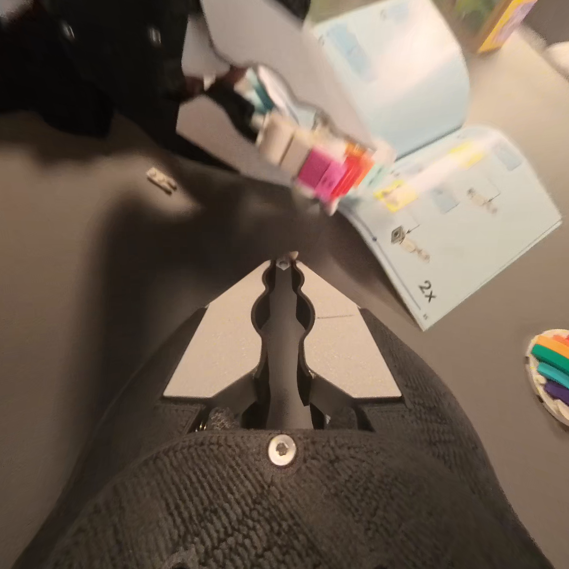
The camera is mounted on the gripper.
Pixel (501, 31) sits 26 centimetres from the camera.
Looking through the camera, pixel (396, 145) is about 20 centimetres away.
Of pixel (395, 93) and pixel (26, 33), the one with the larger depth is pixel (395, 93).
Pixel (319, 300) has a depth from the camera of 10 centimetres.
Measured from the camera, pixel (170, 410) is 6 centimetres away.
